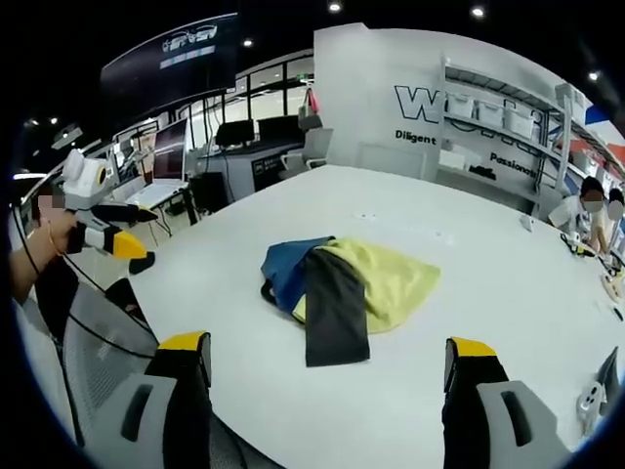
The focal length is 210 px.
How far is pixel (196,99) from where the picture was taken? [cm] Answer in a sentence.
Seen from the camera, pixel (196,99) lies at a depth of 48.9 centimetres.

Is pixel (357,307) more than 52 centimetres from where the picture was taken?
no

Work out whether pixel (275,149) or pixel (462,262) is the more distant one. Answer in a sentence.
In terms of distance to the camera, between pixel (275,149) and pixel (462,262) the larger belongs to pixel (275,149).

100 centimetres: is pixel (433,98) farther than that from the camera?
yes

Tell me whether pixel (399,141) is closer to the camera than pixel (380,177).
no

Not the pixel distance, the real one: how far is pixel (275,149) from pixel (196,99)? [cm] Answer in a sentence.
The segment joining pixel (275,149) and pixel (196,99) has a length of 186.6 centimetres.

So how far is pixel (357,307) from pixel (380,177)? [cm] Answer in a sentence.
Measured in 3D, the distance from pixel (357,307) to pixel (380,177) is 85.5 centimetres.

